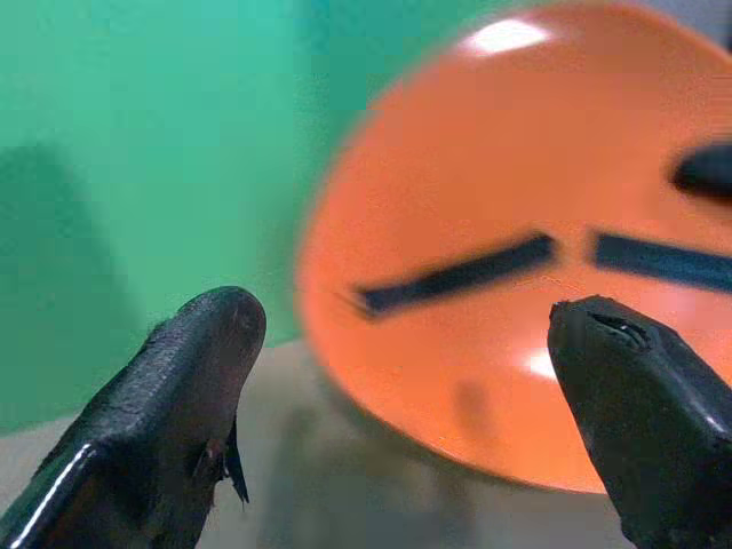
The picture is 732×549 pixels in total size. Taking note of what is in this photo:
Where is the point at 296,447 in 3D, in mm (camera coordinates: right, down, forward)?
(-43, 105, 287)

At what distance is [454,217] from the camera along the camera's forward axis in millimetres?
207

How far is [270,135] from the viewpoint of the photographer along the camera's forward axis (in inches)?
12.15

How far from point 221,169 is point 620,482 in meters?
0.288

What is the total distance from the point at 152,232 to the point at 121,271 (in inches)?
1.37

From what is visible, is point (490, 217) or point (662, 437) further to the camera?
point (490, 217)

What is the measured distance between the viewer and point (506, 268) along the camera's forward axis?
20.4 cm

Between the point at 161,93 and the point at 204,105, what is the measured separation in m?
0.024

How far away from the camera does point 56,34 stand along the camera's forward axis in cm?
25.1

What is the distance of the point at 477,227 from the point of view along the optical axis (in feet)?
0.676

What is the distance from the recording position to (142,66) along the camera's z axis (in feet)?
0.884

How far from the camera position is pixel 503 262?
0.671ft

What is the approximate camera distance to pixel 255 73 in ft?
0.953

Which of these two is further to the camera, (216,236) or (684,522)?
(216,236)

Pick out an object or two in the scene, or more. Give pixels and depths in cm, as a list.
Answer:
- plate (492, 286): 20.3 cm

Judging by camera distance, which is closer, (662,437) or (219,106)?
(662,437)

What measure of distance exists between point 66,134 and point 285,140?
0.127 m

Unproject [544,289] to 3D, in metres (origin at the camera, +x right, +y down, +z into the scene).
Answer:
(0.076, 0.006, 0.199)
